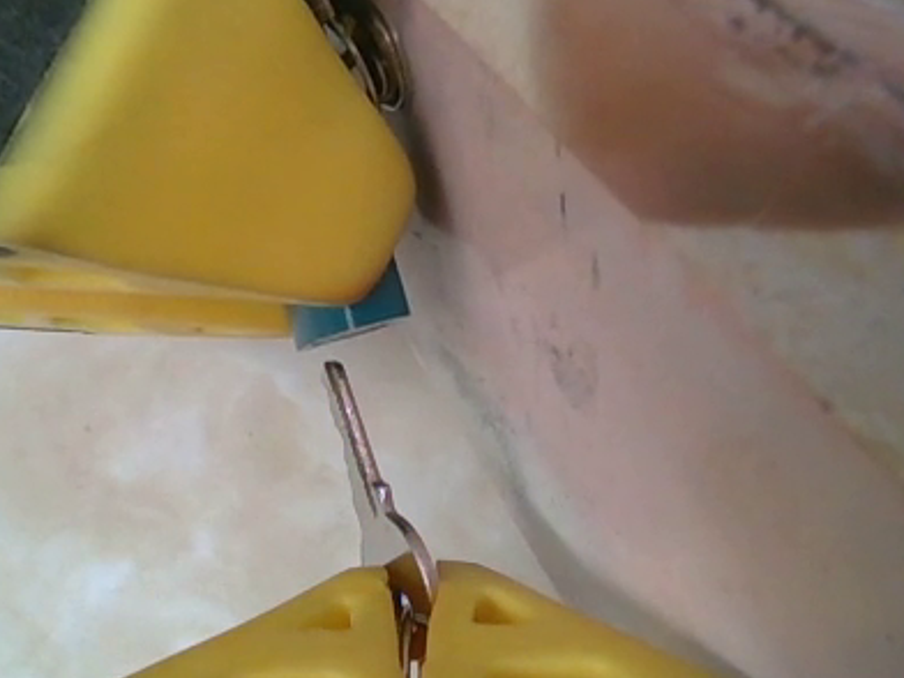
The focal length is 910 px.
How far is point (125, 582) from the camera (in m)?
0.182
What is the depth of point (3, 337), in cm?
22.3
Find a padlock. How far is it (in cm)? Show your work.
Pixel: (353, 319)
Edges: (294, 329), (404, 288)
Apparent size = √((404 − 294)² + (329 − 288)²) = 117 px
Physical size ≈ 1.3 cm
Depth = focal length × physical size / apparent size = 910 × 1.3 / 117 = 10.1 cm
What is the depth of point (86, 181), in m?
0.068
